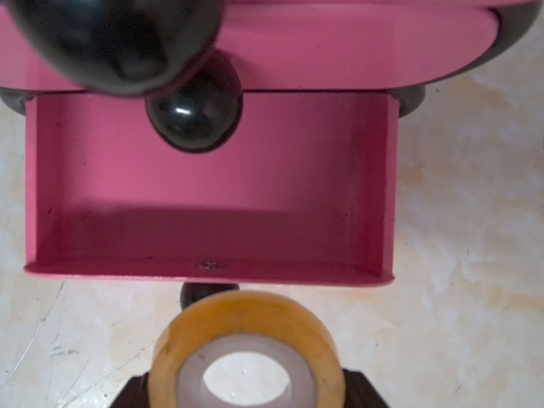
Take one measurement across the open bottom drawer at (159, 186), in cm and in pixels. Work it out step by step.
True size ≈ 17.7 cm
Endpoints: (26, 185), (395, 189)
Size in the image = √((395 − 26)² + (189 − 185)²) = 369 px
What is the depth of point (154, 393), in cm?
9.3
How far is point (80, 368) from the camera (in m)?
0.202
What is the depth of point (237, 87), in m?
0.115
